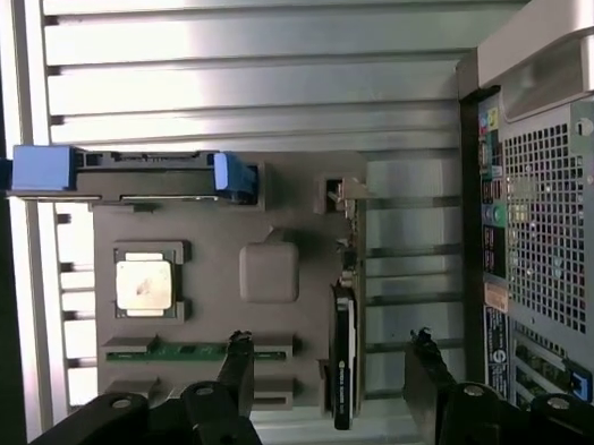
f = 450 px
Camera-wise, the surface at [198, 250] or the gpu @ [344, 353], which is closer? The nearer one is the gpu @ [344, 353].
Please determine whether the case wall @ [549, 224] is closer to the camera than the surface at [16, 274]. yes
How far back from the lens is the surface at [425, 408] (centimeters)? 11.7 cm, roughly.
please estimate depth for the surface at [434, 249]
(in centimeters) 36.3 cm or so.
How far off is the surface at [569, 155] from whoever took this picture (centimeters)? 22.9 cm, roughly.
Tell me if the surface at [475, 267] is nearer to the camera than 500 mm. yes
